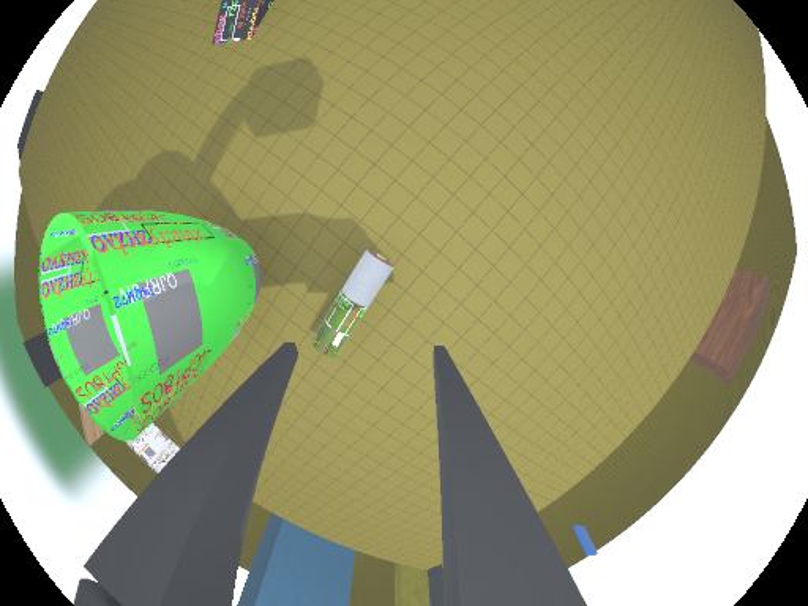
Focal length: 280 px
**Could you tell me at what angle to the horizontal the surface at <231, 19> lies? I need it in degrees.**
around 25 degrees

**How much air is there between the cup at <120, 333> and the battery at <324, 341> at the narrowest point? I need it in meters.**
around 0.042 metres

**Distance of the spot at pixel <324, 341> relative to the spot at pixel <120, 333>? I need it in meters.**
around 0.113 metres

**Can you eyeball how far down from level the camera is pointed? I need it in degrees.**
around 75 degrees

